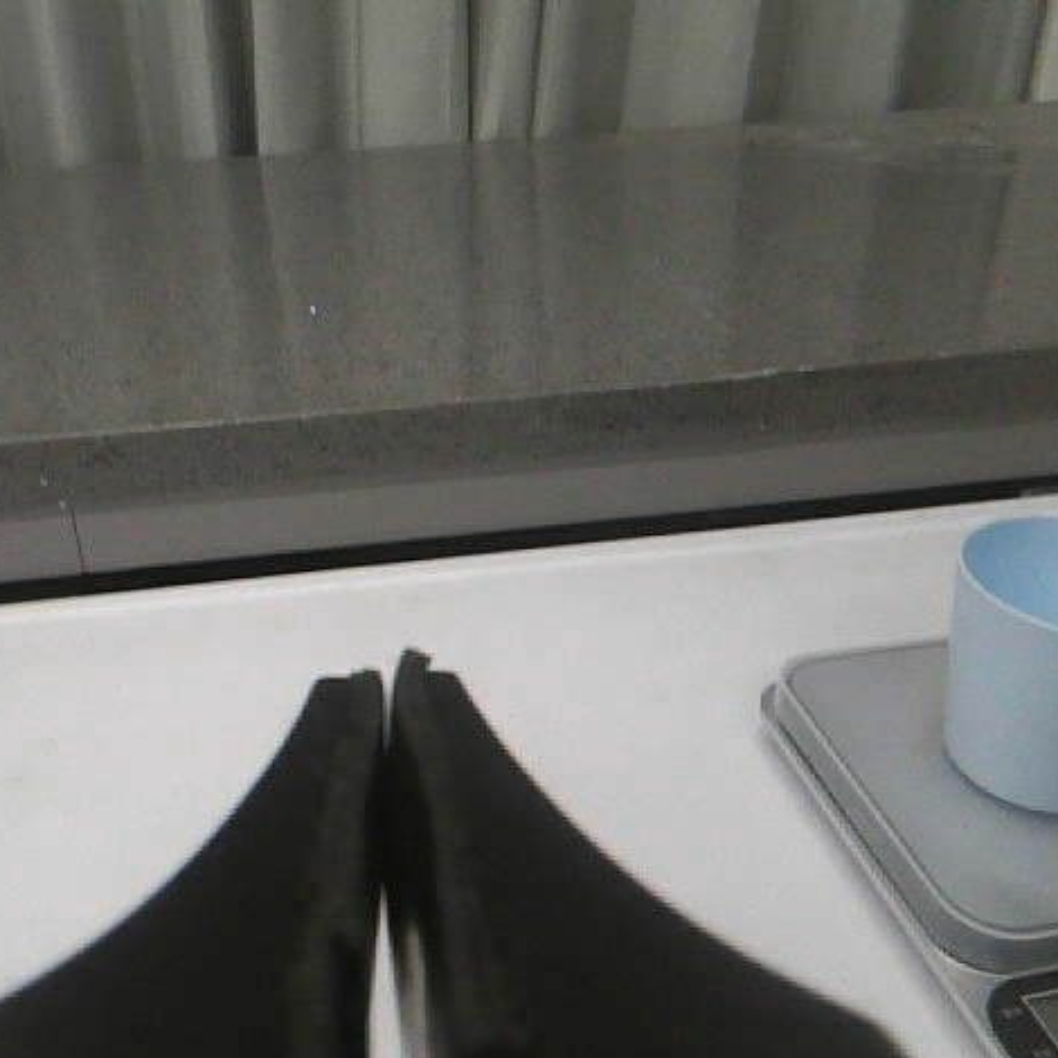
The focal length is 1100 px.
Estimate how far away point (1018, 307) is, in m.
0.648
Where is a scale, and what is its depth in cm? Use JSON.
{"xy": [991, 883], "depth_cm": 36.2}
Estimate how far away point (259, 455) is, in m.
0.571
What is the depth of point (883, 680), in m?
0.451
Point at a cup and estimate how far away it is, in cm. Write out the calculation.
Location: (1025, 647)
Opposite edges: (1023, 518), (1023, 807)
Apparent size = 807 - 518 = 289 px
Real size ≈ 10.0 cm
Depth = focal length × real size / apparent size = 1100 × 10.0 / 289 = 38.1 cm
